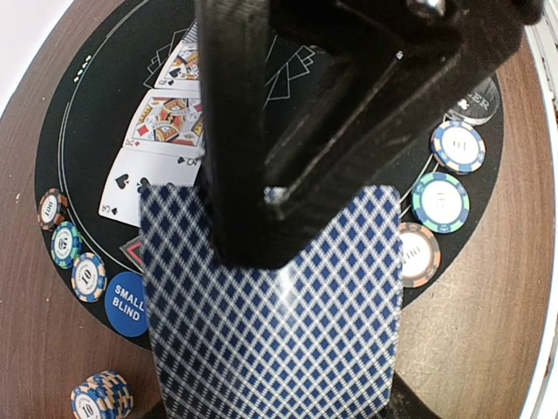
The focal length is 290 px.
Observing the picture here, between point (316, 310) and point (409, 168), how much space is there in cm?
15.0

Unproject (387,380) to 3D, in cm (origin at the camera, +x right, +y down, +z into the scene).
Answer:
(2.5, 4.0, 6.3)

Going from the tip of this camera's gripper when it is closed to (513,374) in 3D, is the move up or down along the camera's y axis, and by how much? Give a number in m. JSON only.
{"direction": "down", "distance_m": 0.056}

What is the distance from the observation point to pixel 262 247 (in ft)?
0.195

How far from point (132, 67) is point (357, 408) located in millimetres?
327

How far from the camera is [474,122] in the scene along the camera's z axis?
17.8cm

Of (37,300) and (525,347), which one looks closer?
(525,347)

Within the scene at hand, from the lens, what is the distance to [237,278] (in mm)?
62

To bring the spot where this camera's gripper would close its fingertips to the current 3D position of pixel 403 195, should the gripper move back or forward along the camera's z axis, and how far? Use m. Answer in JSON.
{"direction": "forward", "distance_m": 0.086}

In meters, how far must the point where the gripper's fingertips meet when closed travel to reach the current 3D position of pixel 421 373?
0.114

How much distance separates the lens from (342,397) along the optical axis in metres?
0.062

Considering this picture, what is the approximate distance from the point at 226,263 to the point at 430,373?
16.6cm

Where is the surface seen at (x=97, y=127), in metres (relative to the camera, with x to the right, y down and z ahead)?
(-0.185, -0.088, 0.237)

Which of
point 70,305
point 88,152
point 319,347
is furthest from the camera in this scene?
point 88,152

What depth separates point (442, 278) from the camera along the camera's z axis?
16.6 centimetres

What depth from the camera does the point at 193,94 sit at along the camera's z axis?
8.75 inches

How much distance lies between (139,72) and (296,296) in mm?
286

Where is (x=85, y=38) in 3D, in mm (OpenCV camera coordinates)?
(-281, -250, 291)

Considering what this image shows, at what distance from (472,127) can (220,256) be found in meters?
0.200

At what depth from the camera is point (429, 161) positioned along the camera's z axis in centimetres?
18.0

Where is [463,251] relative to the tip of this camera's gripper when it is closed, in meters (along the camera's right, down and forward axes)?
(0.114, -0.031, 0.075)

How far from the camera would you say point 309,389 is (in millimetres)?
63

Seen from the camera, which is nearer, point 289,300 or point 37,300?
point 289,300

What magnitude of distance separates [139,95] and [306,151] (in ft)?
0.764

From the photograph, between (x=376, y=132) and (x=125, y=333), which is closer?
(x=376, y=132)

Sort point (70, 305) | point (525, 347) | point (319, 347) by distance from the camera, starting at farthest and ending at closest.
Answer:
point (70, 305) → point (525, 347) → point (319, 347)

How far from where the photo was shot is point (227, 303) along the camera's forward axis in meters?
0.061
